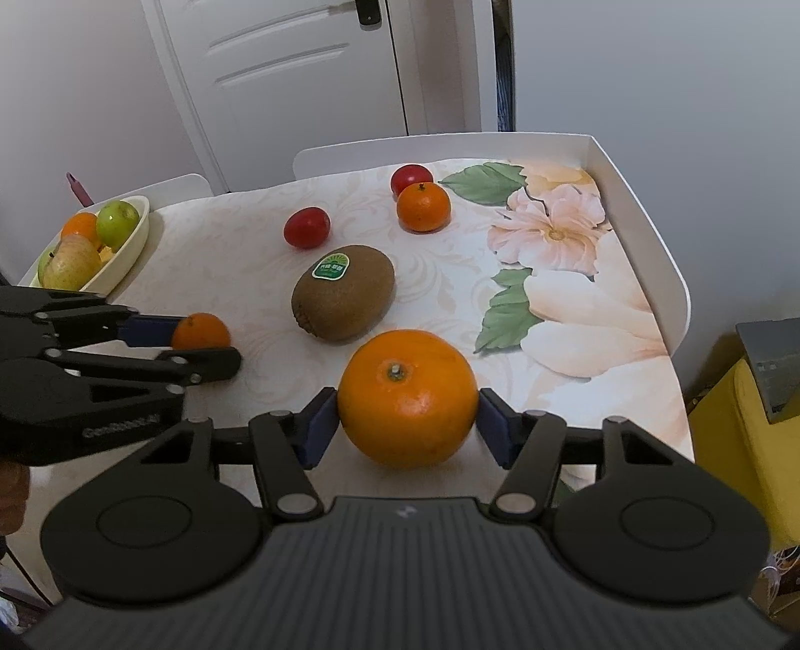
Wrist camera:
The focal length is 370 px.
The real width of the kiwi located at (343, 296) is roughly 6.0 centimetres.
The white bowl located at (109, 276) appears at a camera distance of 26.0 centimetres.
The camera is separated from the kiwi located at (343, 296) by 18.7 centimetres.
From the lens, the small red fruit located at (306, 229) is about 25.8 centimetres away.
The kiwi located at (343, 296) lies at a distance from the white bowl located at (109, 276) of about 24.9 centimetres.
